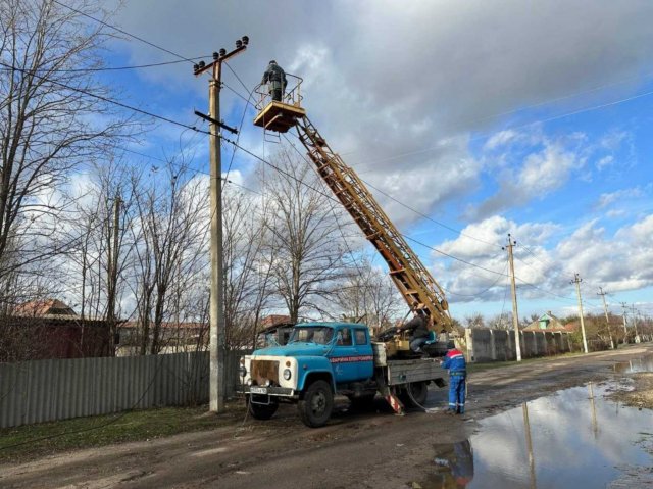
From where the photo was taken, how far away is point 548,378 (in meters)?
20.8

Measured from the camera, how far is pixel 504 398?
47.0 feet

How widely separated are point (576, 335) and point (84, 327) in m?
64.0

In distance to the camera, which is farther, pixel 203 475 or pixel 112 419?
pixel 112 419

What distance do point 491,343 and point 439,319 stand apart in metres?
28.3

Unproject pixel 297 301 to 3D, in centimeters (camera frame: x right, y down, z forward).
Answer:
(-116, 228, 1952)

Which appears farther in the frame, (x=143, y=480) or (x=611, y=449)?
(x=611, y=449)

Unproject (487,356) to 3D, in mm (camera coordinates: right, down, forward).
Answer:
(13072, 9129, 39719)

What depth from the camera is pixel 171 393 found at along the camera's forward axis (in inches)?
526

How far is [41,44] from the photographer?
9688 mm

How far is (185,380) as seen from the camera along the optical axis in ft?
44.9

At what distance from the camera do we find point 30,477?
685 cm

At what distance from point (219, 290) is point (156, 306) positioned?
3445 mm

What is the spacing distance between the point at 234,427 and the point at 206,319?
5.26m

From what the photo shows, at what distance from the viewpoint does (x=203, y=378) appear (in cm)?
1390

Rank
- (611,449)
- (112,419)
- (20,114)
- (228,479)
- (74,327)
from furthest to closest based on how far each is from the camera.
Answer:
1. (74,327)
2. (112,419)
3. (20,114)
4. (611,449)
5. (228,479)

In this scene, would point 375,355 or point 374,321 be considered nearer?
point 375,355

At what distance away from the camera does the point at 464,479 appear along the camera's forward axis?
21.1ft

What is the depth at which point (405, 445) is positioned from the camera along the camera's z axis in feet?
27.6

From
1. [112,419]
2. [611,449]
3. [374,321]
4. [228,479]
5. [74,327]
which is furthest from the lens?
[374,321]

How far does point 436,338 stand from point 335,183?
5730 mm

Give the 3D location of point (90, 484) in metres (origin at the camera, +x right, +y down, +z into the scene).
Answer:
(-3.09, 3.14, 6.39)

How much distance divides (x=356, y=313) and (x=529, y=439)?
76.1 ft
